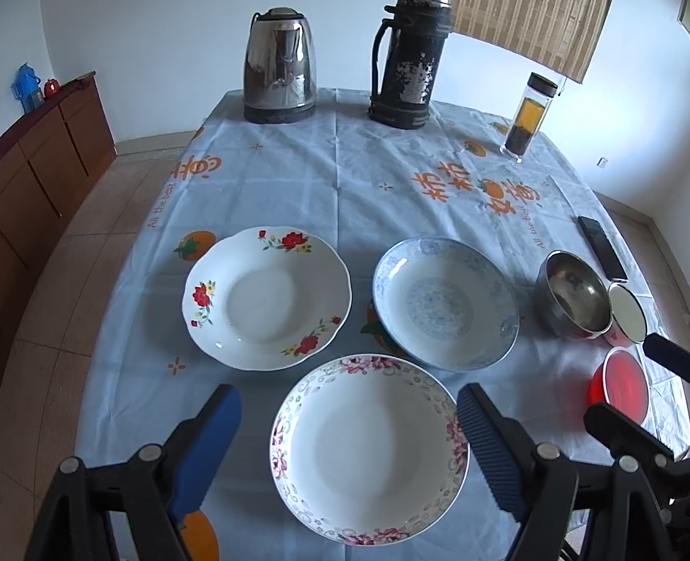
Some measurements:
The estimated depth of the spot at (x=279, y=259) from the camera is 14.2 inches.
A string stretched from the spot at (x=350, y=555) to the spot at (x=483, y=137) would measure 32.3 inches.
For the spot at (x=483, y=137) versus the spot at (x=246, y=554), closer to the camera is the spot at (x=246, y=554).
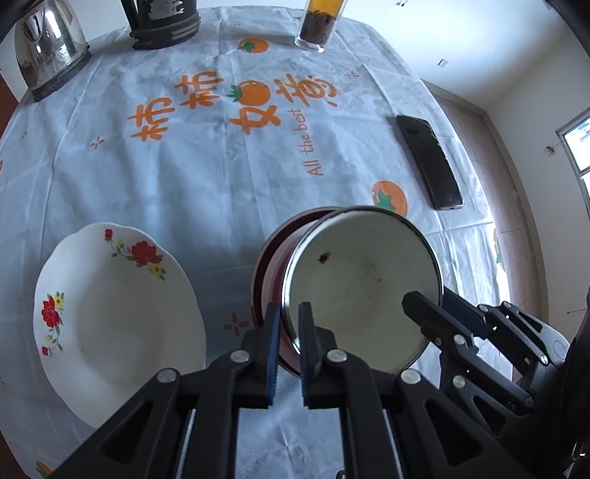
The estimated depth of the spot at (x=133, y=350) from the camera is 5.9 inches.
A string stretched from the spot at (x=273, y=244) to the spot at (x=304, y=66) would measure 12.7 inches.
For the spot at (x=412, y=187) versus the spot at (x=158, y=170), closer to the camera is the spot at (x=158, y=170).
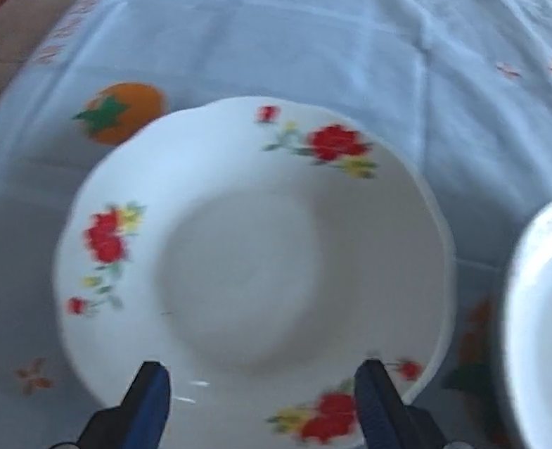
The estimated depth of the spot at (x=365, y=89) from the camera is 10.7 inches.
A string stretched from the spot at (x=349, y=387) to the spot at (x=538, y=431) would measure 4.3 inches.
